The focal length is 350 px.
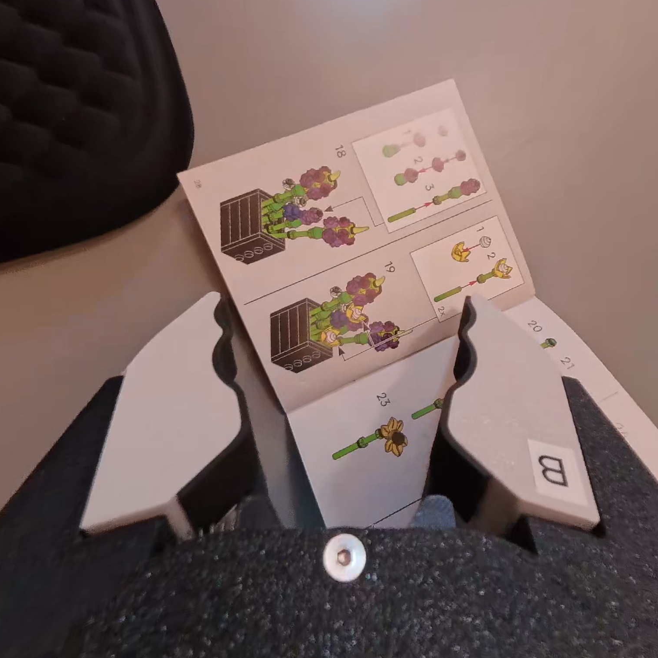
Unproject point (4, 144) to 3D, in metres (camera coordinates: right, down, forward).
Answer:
(-0.109, -0.062, 0.124)

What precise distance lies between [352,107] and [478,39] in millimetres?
71

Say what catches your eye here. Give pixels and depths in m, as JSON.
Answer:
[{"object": "black padded case", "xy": [37, 78], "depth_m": 0.125}, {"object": "open white instruction booklet", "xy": [354, 241], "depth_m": 0.146}]

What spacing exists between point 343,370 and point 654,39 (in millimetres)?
227

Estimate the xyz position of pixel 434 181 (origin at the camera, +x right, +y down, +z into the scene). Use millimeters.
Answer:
(47, -66, 150)

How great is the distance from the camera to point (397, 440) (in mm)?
138

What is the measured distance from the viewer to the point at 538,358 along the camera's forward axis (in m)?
0.091

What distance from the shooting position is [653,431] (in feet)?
0.423

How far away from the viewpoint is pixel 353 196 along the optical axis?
14.7 centimetres

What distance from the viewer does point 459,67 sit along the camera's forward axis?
154 millimetres

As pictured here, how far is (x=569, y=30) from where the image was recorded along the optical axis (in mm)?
158

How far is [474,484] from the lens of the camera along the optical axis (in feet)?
0.217

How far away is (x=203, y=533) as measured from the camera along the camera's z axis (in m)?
0.071

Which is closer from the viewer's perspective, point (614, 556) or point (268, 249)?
point (614, 556)

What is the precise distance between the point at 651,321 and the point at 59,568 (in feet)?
0.712

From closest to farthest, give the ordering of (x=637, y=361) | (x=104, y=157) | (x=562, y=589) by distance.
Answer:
1. (x=562, y=589)
2. (x=104, y=157)
3. (x=637, y=361)

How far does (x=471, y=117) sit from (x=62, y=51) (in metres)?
0.161

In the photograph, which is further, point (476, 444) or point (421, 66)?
point (421, 66)
